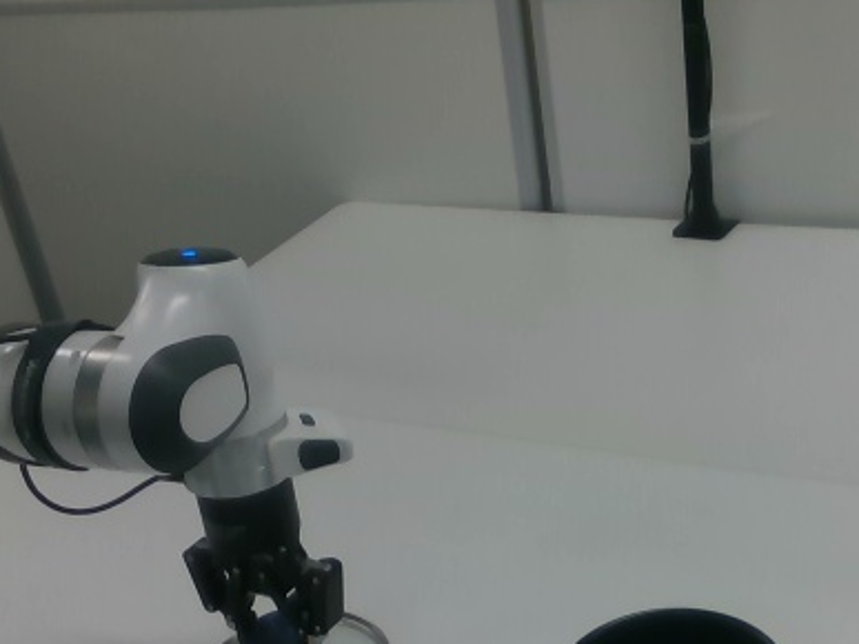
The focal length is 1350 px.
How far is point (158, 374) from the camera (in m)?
0.88
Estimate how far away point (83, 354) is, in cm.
90.2
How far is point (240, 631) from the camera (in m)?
1.12
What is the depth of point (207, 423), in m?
0.92
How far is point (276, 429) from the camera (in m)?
1.01
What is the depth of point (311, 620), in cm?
108.4
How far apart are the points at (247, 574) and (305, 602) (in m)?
0.05
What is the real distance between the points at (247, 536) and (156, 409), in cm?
17.5
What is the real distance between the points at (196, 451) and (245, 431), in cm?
7.9
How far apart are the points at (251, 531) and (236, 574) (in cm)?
6.1
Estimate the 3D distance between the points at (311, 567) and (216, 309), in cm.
22.4
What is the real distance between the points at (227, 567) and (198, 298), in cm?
25.1
